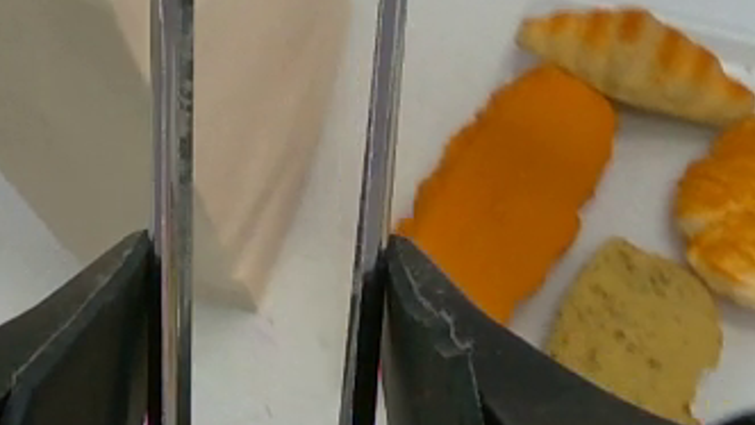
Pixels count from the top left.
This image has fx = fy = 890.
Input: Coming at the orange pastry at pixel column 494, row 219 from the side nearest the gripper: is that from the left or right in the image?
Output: Left
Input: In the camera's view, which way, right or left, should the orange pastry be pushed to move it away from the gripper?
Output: Right
